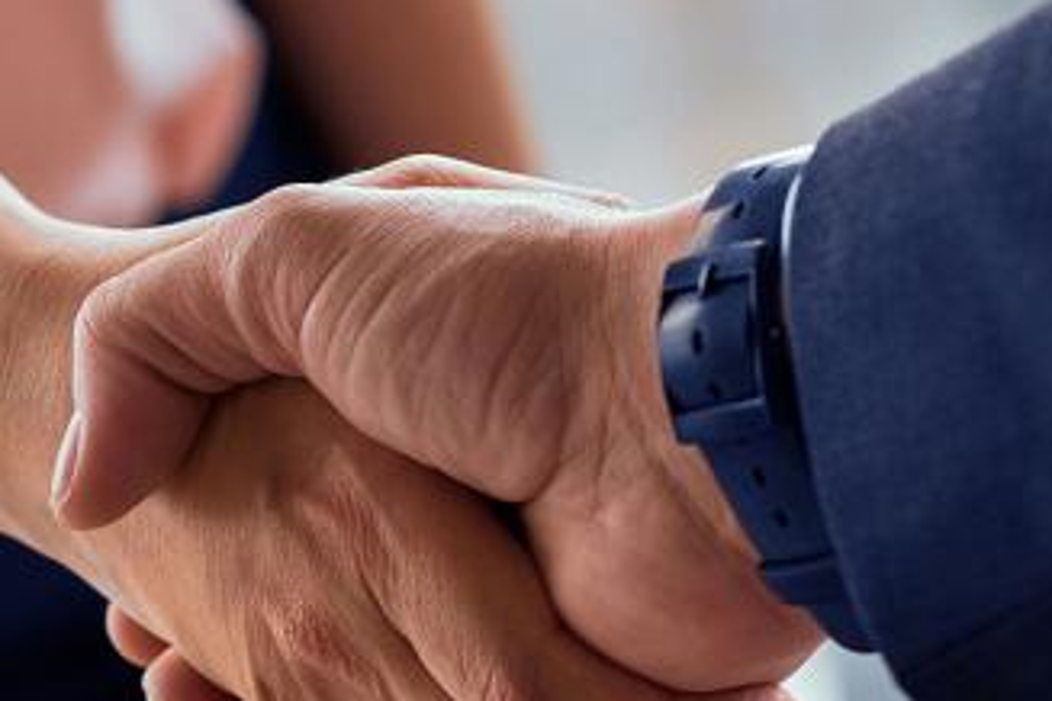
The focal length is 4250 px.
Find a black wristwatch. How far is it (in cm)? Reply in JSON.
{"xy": [754, 381], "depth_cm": 55.2}
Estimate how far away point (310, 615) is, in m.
0.630
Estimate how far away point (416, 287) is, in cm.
60.0
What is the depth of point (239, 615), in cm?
63.7
